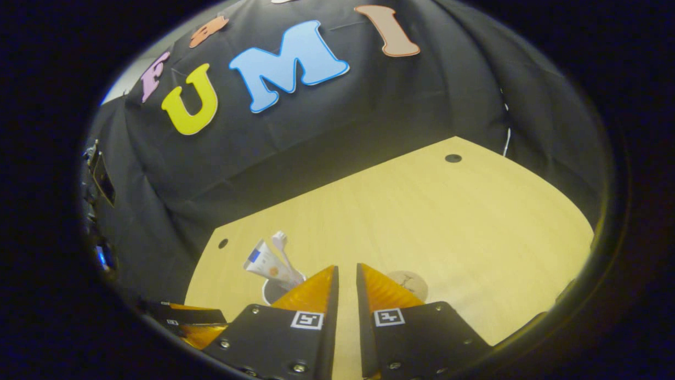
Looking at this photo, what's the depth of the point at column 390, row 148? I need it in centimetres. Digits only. 57
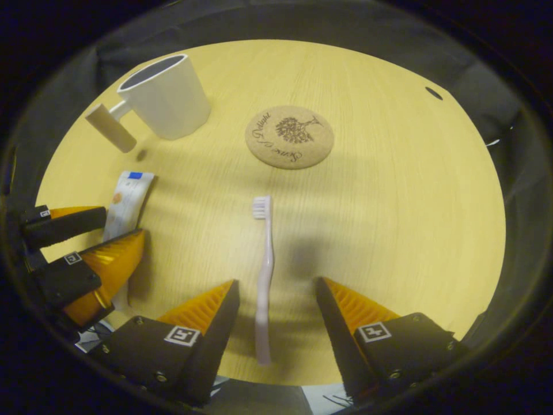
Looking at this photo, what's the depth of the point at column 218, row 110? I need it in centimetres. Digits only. 19
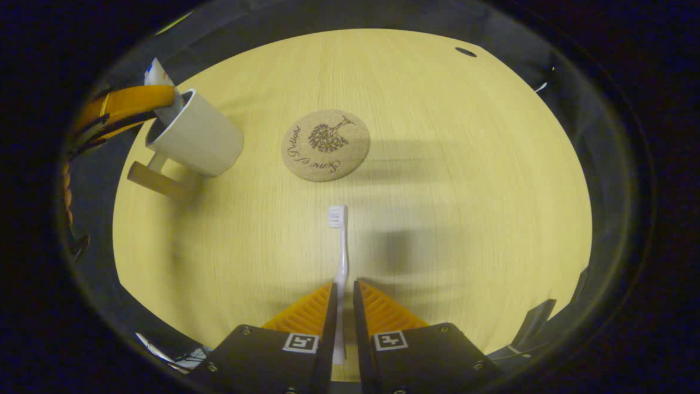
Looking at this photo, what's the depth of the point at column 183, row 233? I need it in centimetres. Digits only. 17
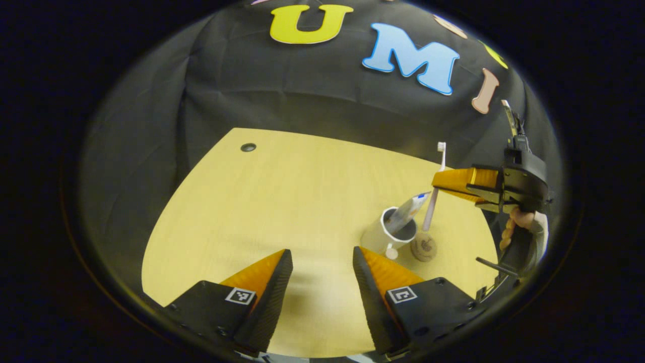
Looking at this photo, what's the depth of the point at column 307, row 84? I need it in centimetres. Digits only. 52
